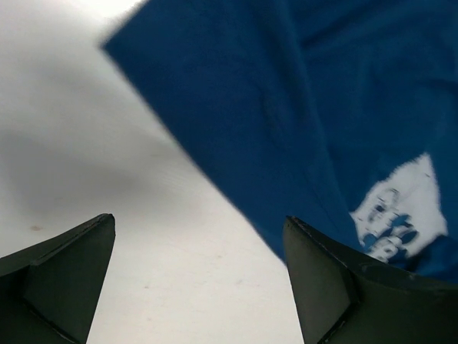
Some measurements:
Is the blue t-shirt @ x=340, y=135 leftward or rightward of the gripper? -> Right.
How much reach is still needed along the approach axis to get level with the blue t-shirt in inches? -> Approx. 4.6 inches.
